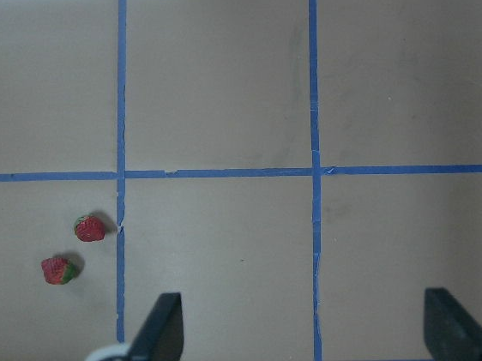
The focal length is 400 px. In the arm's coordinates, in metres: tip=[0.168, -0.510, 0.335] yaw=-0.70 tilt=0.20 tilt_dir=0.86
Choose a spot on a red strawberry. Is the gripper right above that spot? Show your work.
Red strawberry: at (89, 228)
Spot straight below the gripper: (283, 229)
Offset right in the picture ≈ -0.228 m
Offset up in the picture ≈ 0.008 m
Picture right, in the arm's axes = (cos(yaw), sin(yaw)) = (cos(-0.70), sin(-0.70)) = (0.765, -0.644)
Picture up, in the arm's axes = (-sin(yaw), cos(yaw)) = (0.644, 0.765)
Move = offset right × picture right + offset up × picture up = -0.228 × (0.765, -0.644) + 0.008 × (0.644, 0.765) = (-0.169, 0.153) m
Goal = tip + move = (0.168, -0.510) + (-0.169, 0.153) = (-0.001, -0.357) m
Length of the move = √((-0.169)² + 0.153²) = 0.228 m
Lined up (within 0.02 m)? 0.228 ≥ 0.02, so no
